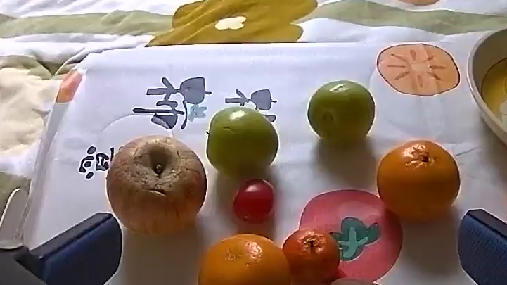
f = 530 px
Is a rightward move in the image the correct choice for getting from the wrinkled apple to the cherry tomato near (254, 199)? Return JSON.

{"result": "yes"}

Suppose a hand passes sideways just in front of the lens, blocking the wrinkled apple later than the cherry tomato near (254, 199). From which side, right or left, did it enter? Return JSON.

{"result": "right"}

